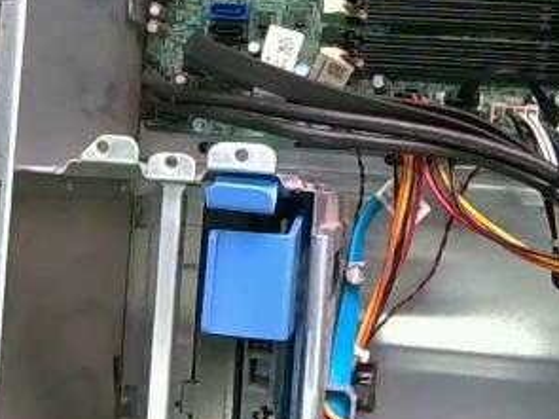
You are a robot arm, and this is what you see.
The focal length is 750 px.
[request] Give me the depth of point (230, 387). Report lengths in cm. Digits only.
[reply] 19.1
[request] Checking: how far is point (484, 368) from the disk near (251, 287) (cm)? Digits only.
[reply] 18.2
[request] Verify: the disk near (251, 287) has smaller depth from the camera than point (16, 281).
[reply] Yes.
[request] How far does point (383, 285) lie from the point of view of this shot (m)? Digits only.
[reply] 0.268
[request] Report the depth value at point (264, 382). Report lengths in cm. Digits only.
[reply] 19.4
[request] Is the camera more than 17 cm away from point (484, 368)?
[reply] Yes.
